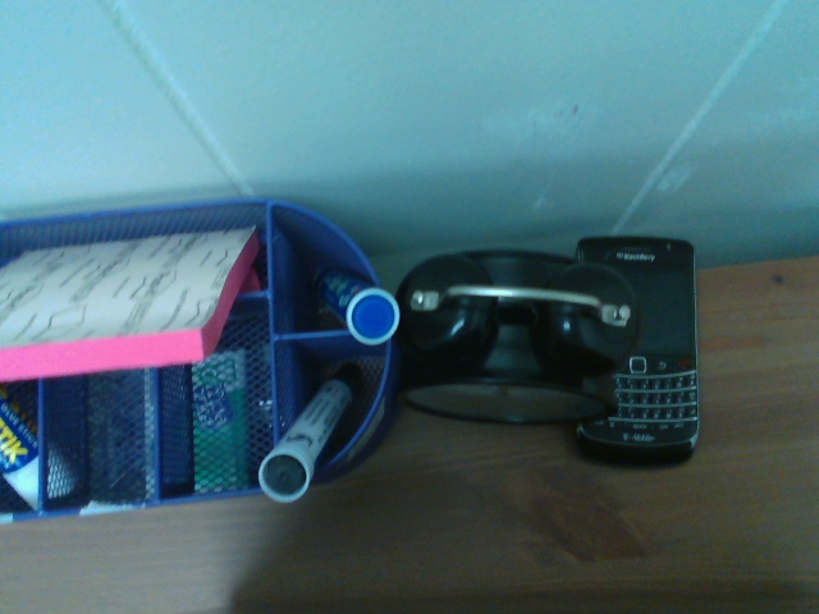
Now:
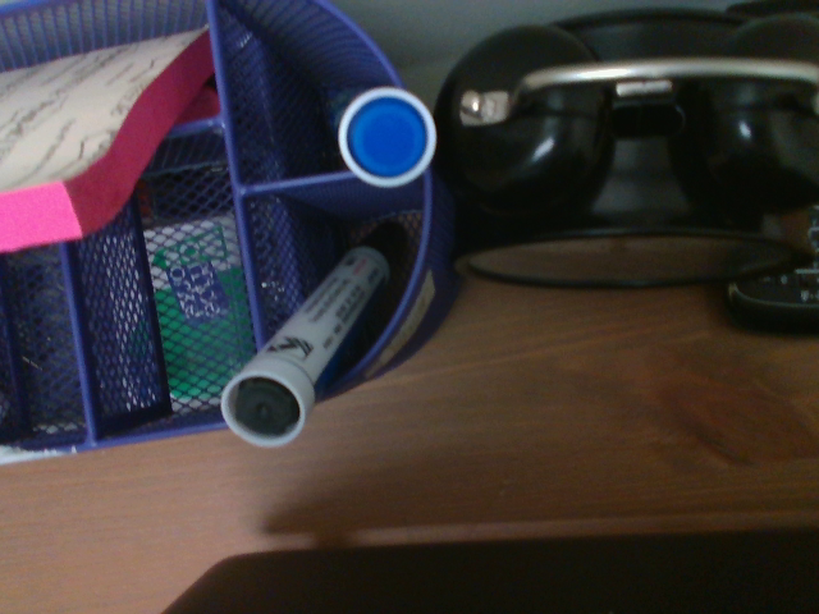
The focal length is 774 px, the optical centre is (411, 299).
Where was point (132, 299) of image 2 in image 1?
[177, 404]
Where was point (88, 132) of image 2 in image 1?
[200, 297]
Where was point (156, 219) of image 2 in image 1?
hidden
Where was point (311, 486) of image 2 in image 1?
[271, 566]
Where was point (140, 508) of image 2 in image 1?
[130, 579]
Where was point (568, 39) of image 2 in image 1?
[474, 268]
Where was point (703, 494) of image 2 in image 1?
[559, 579]
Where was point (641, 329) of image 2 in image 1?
[521, 455]
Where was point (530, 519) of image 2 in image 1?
[436, 596]
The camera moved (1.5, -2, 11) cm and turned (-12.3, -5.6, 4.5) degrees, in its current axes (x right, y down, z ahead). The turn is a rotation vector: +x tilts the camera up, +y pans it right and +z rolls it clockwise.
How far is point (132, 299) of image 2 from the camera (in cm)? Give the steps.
In image 1: (177, 404)
Lens distortion: small
Without the rotation = (177, 404) rotated by (12.3, 5.6, -4.5) degrees = (261, 251)
Disparity in x = 261 - 132 = 129 px
Pixels from centre = 261 - 411 = -150 px
Depth = (focal length * move right - pixels from centre * move ahead) / disparity = (774 * 1.5 - (-150) * 11) / 129 = (1161 - (-1650)) / 129 = 2811 / 129 = 21.8 cm
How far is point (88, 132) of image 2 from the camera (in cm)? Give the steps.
In image 1: (200, 297)
Lens distortion: small
Without the rotation = (200, 297) rotated by (12.3, 5.6, -4.5) degrees = (270, 144)
Disparity in x = 270 - 88 = 182 px
Pixels from centre = 270 - 411 = -141 px
Depth = (focal length * move right - pixels from centre * move ahead) / disparity = (774 * 1.5 - (-141) * 11) / 182 = (1161 - (-1551)) / 182 = 2712 / 182 = 14.9 cm
